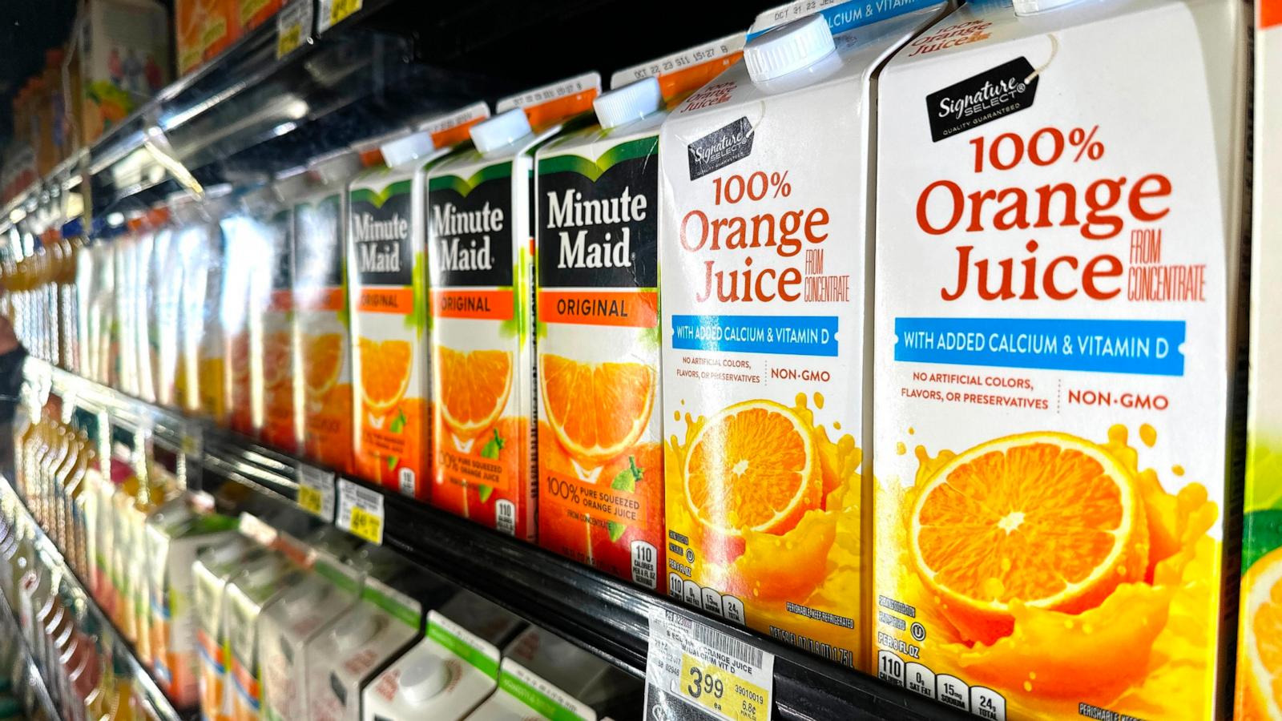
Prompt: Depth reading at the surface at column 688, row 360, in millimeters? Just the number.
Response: 384

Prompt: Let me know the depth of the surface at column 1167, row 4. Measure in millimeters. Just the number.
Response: 259

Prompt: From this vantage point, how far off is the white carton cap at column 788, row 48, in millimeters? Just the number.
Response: 334

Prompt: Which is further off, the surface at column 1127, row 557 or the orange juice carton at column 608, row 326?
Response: orange juice carton at column 608, row 326

